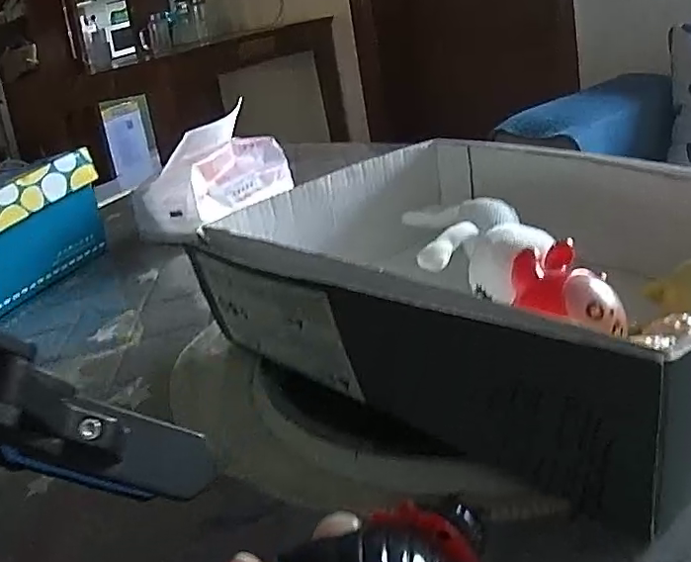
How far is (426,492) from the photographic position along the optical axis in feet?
0.879

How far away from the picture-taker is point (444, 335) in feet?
0.831

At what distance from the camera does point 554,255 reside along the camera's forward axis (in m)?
0.298

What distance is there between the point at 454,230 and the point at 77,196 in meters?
0.377

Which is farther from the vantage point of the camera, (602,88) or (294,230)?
(602,88)

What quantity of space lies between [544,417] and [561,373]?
22 mm

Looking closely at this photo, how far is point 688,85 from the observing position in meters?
1.545

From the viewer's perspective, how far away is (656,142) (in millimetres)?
1570

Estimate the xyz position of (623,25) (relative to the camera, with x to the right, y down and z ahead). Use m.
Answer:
(0.764, -0.768, 1.928)

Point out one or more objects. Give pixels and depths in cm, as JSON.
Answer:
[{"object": "tissue pack", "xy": [230, 167], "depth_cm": 62.8}, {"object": "white plush rabbit", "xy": [487, 246], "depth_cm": 34.7}, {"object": "grey cardboard box", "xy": [527, 400], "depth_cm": 23.5}, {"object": "red pig toy", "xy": [571, 296], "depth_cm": 26.5}]

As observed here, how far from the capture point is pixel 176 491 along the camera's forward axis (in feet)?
0.600

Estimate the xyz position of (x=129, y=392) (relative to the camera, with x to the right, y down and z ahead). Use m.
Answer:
(-0.119, 0.057, 0.388)

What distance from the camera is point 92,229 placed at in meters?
0.629

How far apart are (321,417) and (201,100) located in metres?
2.952

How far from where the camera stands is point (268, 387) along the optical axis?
0.368 meters

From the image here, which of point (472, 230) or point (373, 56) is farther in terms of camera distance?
point (373, 56)

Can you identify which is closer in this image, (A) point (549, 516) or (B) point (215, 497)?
(A) point (549, 516)

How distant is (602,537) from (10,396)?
0.190m
